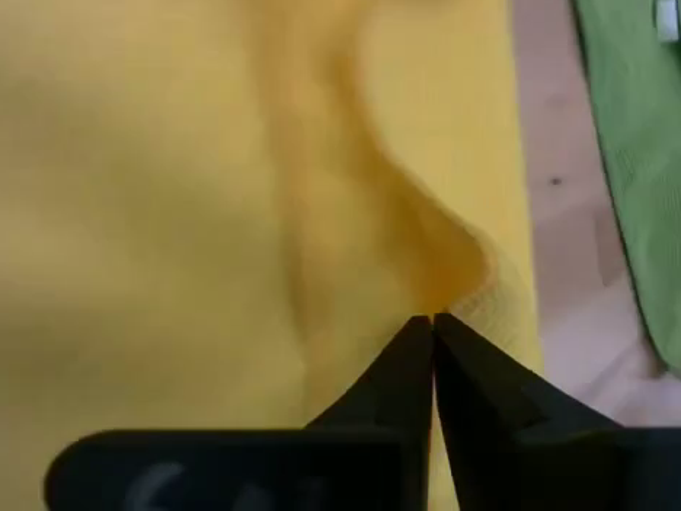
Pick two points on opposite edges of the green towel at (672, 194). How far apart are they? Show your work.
Actual size ≈ 17.7 cm
Endpoints: (672, 44), (672, 370)
Size in pixels = 370 - 44 = 326 px
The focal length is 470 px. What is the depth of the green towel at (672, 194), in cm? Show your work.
Distance = focal length * actual size / size in pixels = 470 * 17.7 / 326 = 25.5 cm
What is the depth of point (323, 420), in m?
0.061
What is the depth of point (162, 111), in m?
0.094
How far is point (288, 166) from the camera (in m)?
0.111
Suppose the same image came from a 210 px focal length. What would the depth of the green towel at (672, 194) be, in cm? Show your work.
Distance = focal length * actual size / size in pixels = 210 * 17.7 / 326 = 11.4 cm
